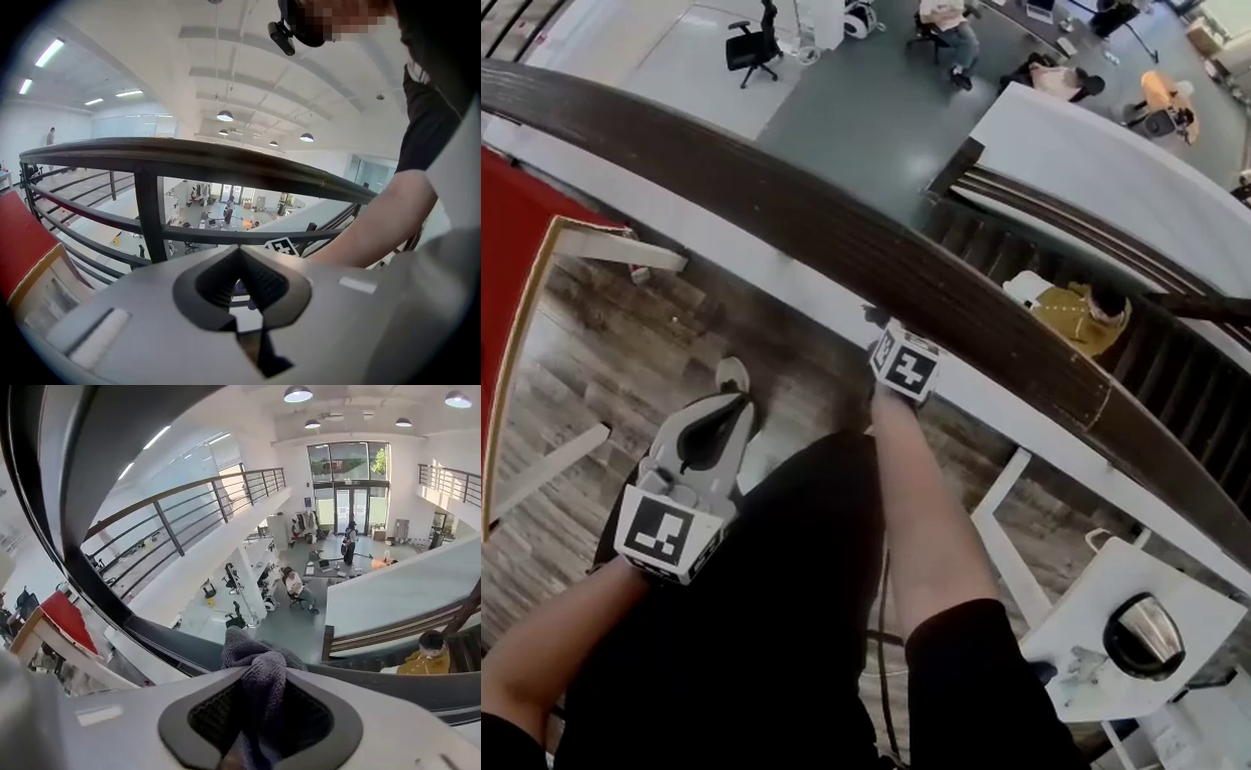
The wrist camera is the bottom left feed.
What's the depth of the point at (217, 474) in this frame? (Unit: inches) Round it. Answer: Approximately 175 inches
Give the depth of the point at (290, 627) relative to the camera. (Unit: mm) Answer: Approximately 3744 millimeters
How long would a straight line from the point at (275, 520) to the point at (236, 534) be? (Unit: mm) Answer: Approximately 4922 millimeters
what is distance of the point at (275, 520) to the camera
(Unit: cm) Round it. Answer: Approximately 710 centimeters
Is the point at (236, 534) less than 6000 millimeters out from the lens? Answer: Yes
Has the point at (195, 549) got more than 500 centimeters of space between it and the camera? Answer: No
